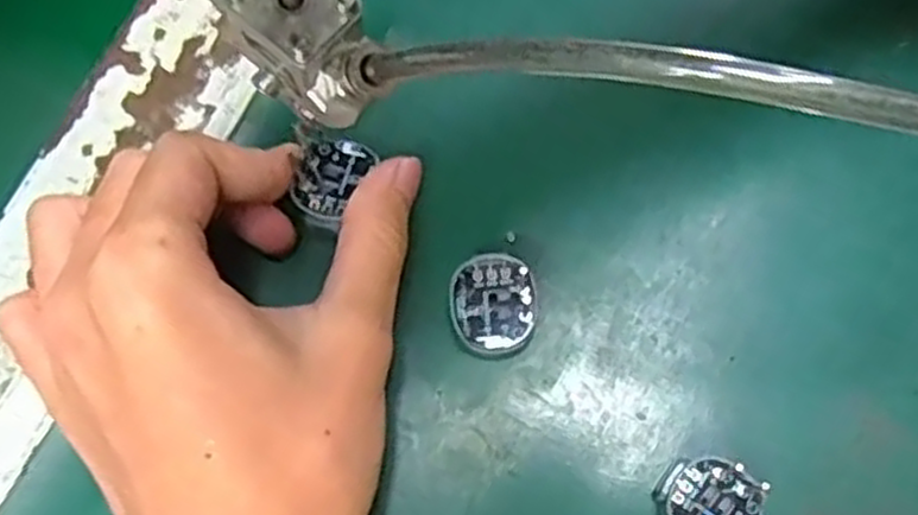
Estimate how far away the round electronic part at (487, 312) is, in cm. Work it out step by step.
Opposite edges: (493, 252), (493, 359)
Physical size ≈ 3.1 cm
Size in the image = 359 − 252 = 107 px
Focal length ≈ 870 px
Depth = focal length × physical size ÷ size in the image = 870 × 3.1 ÷ 107 = 25.2 cm
